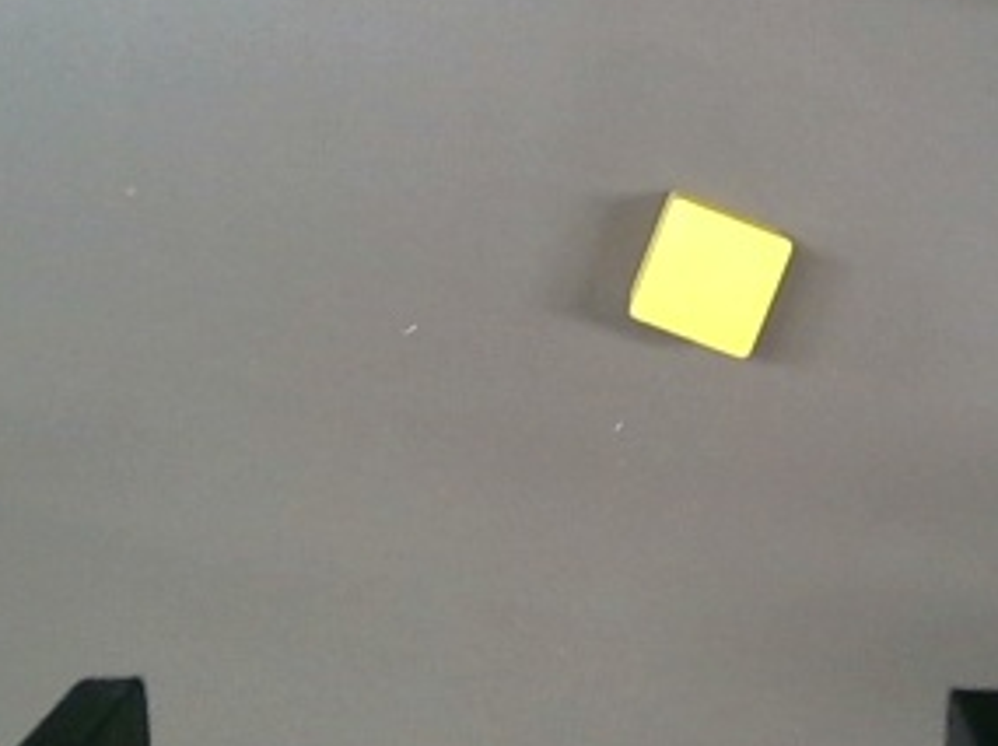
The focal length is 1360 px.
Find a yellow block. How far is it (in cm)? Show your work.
Location: (705, 285)
Opposite edges: (645, 252), (772, 301)
Size in the image = √((772 - 645)² + (301 - 252)²) = 136 px
True size ≈ 5.3 cm
Distance from the camera = focal length · true size / size in the image = 1360 · 5.3 / 136 = 53.0 cm
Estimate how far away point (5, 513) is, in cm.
58.2
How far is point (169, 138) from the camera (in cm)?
56.6
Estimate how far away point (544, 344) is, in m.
0.576
